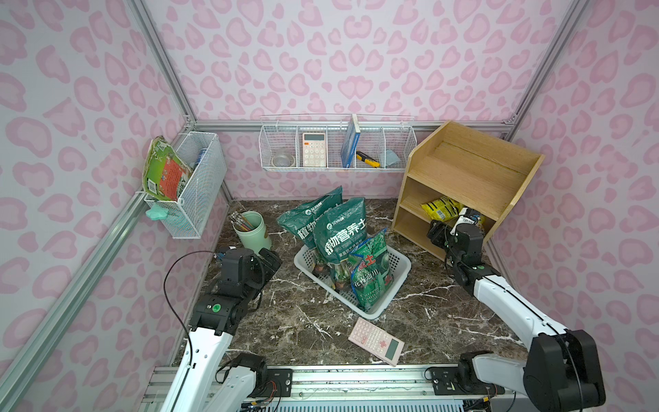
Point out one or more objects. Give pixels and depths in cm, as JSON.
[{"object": "green red seed packet", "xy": [165, 174], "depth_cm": 74.8}, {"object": "blue book", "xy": [350, 141], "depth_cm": 88.1}, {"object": "pink calculator", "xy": [379, 342], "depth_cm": 80.9}, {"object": "white orange calculator", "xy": [314, 144], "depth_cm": 95.5}, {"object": "yellow utility knife", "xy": [368, 160], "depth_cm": 98.8}, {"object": "clear glass bowl", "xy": [278, 160], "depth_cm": 98.4}]
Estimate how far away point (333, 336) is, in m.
0.837
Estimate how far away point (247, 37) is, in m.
0.778
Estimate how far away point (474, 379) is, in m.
0.643
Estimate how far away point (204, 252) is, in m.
0.617
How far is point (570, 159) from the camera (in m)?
0.775
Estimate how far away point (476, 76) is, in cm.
86.3
